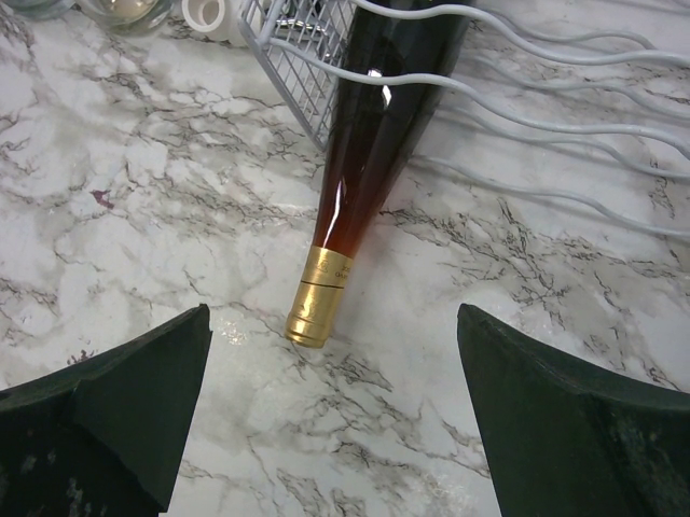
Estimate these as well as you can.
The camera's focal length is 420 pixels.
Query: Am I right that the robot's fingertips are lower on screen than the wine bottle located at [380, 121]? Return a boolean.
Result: True.
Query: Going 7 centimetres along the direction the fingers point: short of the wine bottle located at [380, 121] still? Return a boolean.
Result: True
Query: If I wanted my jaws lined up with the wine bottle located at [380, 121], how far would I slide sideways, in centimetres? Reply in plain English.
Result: The side offset from the fingertips to the wine bottle located at [380, 121] works out to 2.6 centimetres right.
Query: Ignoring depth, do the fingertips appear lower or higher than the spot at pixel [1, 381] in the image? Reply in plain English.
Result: The fingertips are higher in the image.
